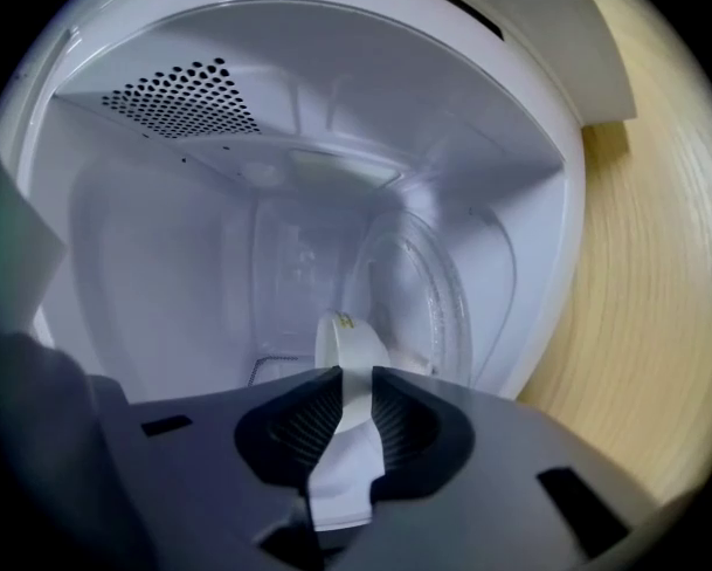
viewer distance to the point at (400, 348): 0.14 m.
depth of the point at (343, 238): 0.29 m.
depth at the point at (378, 225): 0.22 m.
measured depth of the point at (334, 256): 0.31 m.
dist the point at (221, 335) to the point at (343, 238): 0.24 m.
the point at (221, 335) depth value: 0.20 m.
